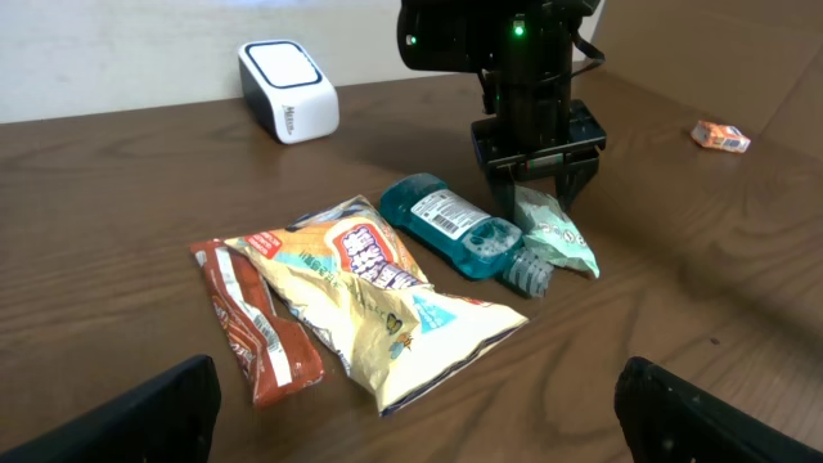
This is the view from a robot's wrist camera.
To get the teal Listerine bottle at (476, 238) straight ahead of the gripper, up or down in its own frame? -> Down.
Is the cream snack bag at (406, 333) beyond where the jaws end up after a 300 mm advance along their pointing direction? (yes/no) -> No.
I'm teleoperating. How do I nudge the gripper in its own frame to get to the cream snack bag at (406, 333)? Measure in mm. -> Left 4 mm, then down 89 mm, then forward 123 mm.
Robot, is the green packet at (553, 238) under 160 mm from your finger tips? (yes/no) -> No.
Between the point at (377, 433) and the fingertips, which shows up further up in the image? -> The fingertips.
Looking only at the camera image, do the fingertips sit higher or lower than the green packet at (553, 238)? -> Lower.
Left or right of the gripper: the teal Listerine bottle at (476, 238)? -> Right.
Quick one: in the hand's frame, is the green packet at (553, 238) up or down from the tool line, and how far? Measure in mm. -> Down 99 mm.
